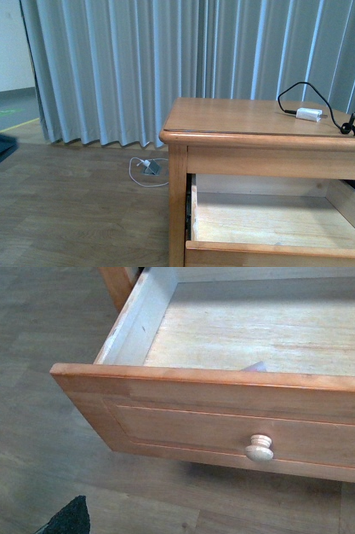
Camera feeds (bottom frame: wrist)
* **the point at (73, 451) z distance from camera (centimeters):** 77.7
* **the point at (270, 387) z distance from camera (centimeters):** 23.7
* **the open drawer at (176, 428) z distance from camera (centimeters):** 32.0
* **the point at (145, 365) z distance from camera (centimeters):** 43.4
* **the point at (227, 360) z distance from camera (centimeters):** 40.8
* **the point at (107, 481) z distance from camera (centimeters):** 70.2
